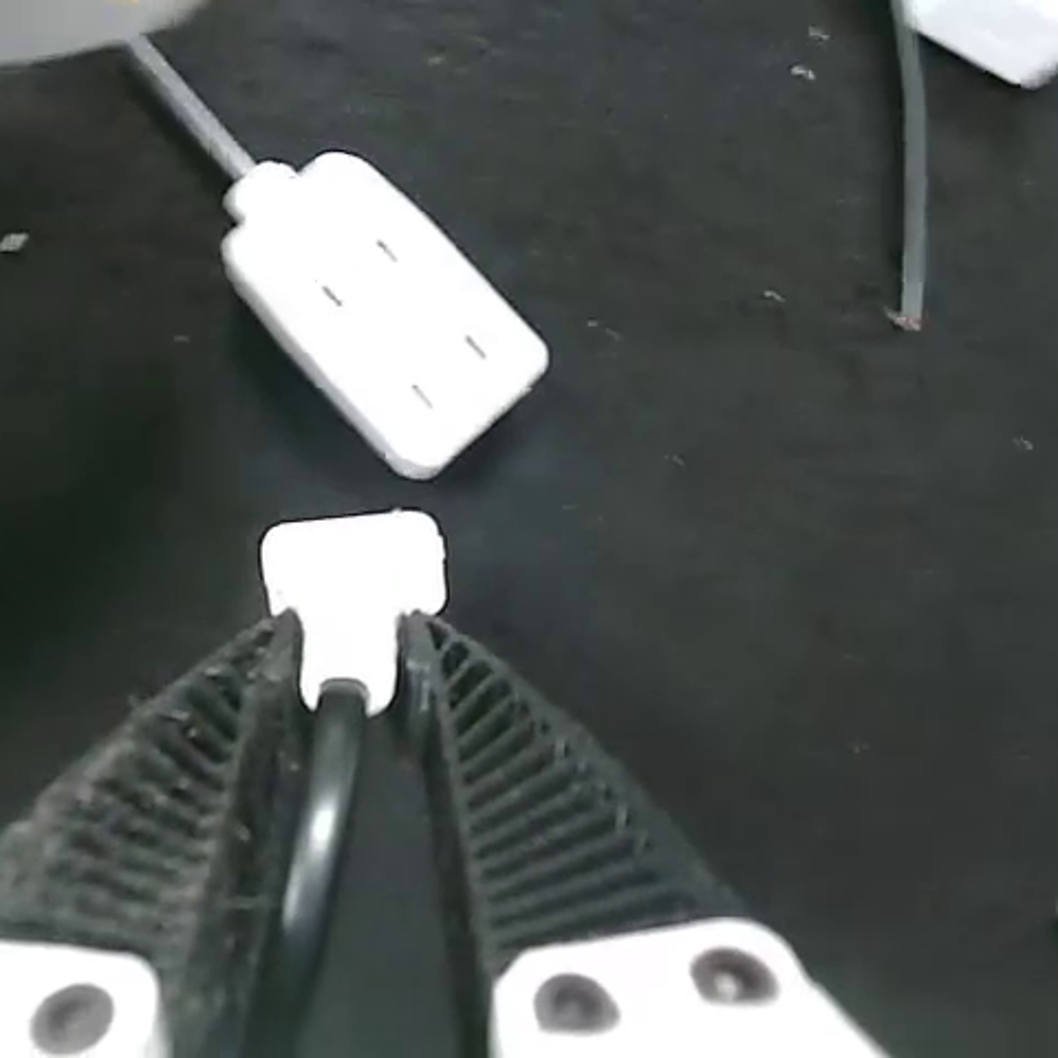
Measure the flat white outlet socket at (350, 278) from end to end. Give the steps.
Physical size ≈ 5.9 cm
Edges: (251, 170), (487, 426)
Size in pixels = √((487 − 251)² + (426 − 170)²) = 348 px
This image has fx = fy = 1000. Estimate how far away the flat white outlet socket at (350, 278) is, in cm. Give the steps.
Depth = focal length × physical size / size in pixels = 1000 × 5.9 / 348 = 17.0 cm
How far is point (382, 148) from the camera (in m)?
0.182
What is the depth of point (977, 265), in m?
0.197
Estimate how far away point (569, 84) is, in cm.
18.8
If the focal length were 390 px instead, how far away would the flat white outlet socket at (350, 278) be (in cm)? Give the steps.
Depth = focal length × physical size / size in pixels = 390 × 5.9 / 348 = 6.6 cm
